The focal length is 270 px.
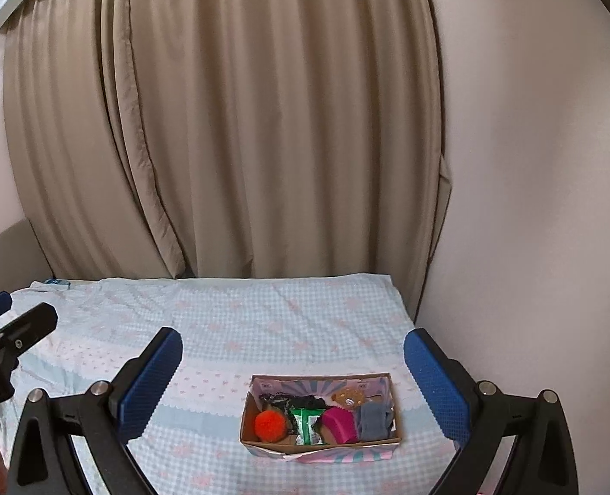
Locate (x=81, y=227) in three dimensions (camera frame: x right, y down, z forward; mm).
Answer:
(-1087, -105, 953)

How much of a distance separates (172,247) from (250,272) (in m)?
0.364

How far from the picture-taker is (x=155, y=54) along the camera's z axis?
674 mm

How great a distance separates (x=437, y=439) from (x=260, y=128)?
40.03 inches

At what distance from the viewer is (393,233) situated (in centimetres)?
100.1

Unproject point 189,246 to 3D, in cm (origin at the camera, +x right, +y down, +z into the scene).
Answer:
(-49.7, -0.6, 107.1)

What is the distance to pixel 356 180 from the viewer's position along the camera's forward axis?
0.886m

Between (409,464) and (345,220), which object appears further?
(345,220)

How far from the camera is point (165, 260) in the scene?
102.4cm

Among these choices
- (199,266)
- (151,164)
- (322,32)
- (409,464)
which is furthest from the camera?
(199,266)

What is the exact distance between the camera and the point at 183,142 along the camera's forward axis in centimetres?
85.6

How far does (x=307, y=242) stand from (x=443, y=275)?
52.3 cm

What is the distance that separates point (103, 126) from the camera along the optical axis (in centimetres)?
71.8

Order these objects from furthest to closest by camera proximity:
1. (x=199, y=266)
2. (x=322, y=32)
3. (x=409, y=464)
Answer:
1. (x=199, y=266)
2. (x=322, y=32)
3. (x=409, y=464)

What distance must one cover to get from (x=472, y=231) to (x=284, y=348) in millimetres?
644

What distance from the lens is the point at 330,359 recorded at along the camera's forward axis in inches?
26.91

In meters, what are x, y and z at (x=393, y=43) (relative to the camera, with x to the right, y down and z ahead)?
(0.299, -0.668, 0.638)

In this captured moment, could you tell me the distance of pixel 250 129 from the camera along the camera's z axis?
802 mm

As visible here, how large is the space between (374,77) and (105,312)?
1.337 m

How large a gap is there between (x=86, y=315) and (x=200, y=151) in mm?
839

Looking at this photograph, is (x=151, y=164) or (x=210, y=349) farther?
(x=151, y=164)

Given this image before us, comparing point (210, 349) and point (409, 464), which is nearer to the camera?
point (409, 464)

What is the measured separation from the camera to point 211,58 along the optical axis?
680 mm
